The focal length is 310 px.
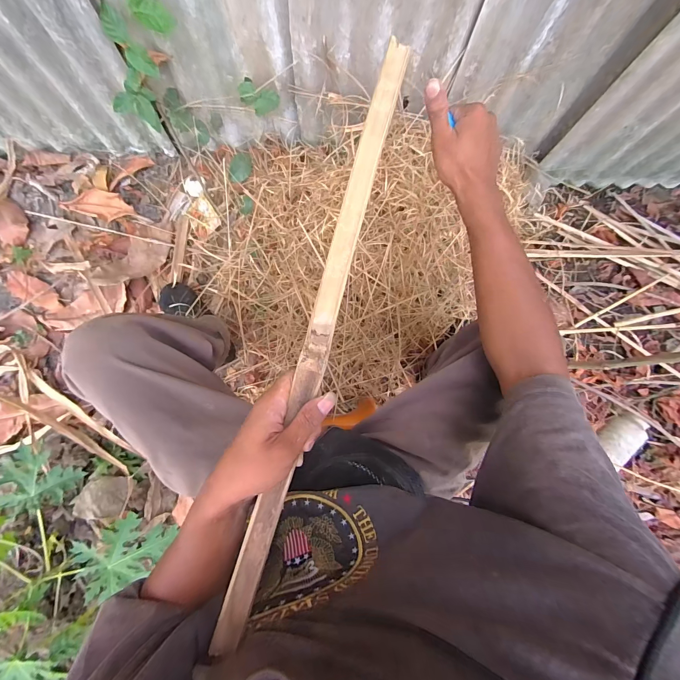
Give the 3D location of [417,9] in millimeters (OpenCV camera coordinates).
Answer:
(141, -607, 571)

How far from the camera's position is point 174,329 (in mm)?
445

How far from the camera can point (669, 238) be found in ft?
2.71

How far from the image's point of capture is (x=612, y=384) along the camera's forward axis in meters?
0.82

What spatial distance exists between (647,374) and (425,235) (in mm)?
753

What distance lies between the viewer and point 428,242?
670 mm

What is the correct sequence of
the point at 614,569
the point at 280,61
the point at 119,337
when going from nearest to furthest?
the point at 614,569 → the point at 119,337 → the point at 280,61

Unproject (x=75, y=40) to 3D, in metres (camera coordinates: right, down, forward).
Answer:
(-0.514, -0.582, 0.605)

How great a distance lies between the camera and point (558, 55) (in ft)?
2.04

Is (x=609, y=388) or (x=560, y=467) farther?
(x=609, y=388)

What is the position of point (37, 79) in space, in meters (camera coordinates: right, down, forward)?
(-0.663, -0.572, 0.684)

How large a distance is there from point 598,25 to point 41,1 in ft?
3.26

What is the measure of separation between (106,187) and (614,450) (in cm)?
153.3

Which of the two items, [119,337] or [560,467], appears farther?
[119,337]

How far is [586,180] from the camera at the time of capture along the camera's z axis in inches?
34.93

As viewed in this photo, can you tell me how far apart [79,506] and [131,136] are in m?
0.90

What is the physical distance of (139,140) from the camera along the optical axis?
2.732ft

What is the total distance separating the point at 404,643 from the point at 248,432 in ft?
0.59

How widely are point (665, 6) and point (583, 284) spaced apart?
1.827ft

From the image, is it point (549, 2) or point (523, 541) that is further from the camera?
point (549, 2)

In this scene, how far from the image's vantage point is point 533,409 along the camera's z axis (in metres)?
0.30

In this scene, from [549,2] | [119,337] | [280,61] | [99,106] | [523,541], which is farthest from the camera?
[99,106]

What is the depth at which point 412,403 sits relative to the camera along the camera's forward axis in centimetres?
49.0
